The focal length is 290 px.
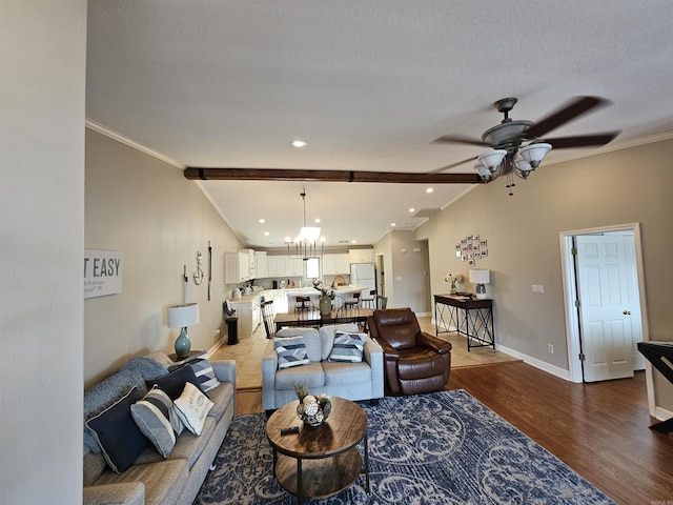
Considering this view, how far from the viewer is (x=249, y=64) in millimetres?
1830

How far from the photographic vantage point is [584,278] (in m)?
3.88

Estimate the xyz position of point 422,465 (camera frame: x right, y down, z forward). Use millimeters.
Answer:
(689, 1712, 2299)

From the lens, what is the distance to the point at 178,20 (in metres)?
1.49

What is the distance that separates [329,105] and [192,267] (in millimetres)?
3515

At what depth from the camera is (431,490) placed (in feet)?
6.73

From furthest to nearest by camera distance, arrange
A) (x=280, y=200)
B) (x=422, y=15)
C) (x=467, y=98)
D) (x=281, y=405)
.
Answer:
(x=280, y=200)
(x=281, y=405)
(x=467, y=98)
(x=422, y=15)

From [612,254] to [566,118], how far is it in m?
2.56

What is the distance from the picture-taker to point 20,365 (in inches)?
31.5

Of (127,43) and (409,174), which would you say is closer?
(127,43)

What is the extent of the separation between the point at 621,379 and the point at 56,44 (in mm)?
6077

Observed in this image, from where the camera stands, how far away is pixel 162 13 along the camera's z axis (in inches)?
56.8

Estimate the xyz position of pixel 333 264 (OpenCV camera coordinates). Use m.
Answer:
(-0.09, 0.43, 10.08)

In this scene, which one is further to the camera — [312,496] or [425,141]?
[425,141]

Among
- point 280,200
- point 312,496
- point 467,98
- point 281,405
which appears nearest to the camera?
point 312,496

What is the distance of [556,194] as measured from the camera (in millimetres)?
3934

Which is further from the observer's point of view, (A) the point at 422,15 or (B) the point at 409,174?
(B) the point at 409,174

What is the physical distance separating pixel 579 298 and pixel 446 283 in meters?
2.97

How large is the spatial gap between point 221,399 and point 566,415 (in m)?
3.51

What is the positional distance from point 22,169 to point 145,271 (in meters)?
2.81

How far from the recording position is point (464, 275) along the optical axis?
611cm

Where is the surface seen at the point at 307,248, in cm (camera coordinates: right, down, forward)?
(-101, -13, 996)

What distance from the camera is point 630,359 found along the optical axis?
3.88m
